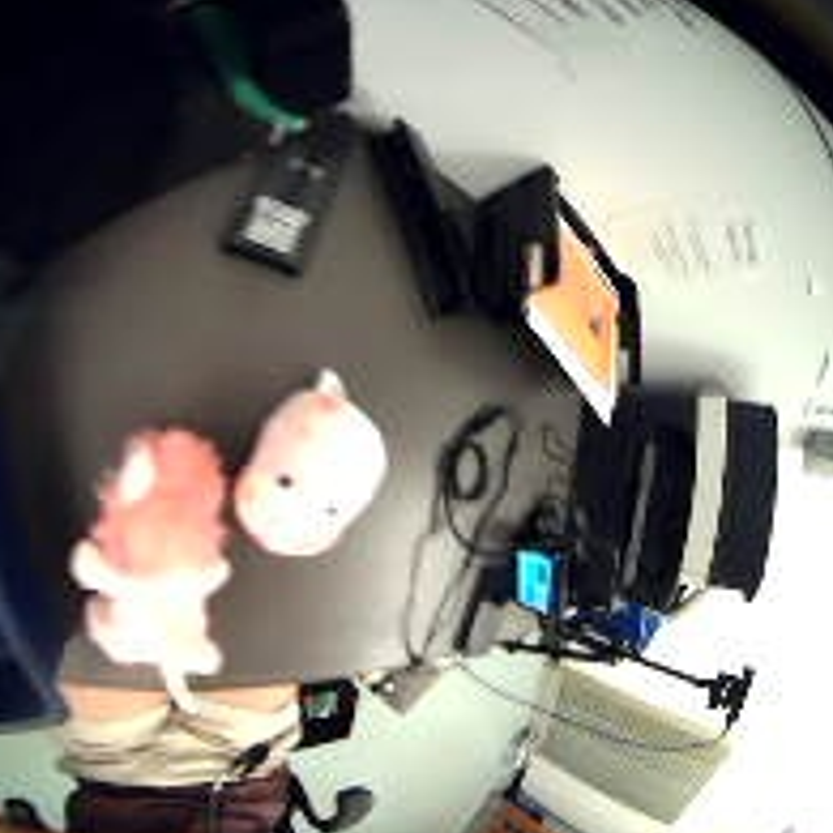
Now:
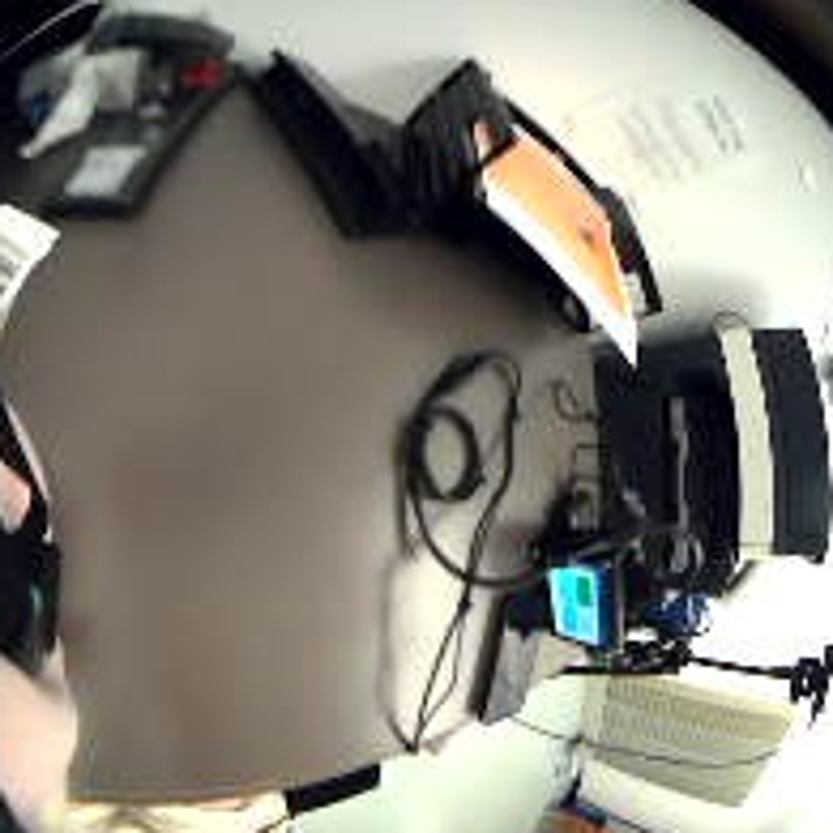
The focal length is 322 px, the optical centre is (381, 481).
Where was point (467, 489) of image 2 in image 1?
[478, 494]
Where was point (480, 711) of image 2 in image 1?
[461, 648]
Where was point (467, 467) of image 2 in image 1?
[480, 481]
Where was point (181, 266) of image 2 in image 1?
[330, 328]
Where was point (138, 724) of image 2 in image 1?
[259, 623]
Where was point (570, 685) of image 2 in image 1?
[526, 670]
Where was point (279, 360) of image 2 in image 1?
[384, 403]
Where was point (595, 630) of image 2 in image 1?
[546, 602]
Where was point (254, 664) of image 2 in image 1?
[341, 585]
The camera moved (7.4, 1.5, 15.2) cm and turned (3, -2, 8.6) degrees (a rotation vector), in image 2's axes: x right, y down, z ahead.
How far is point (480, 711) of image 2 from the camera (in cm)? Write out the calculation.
Same point in image 1: (461, 648)
Lens distortion: too large to triangulate
Depth ≈ 30.1 cm
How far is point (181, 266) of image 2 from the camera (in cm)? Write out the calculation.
Same point in image 1: (330, 328)
Lens distortion: too large to triangulate
Depth ≈ 17.2 cm
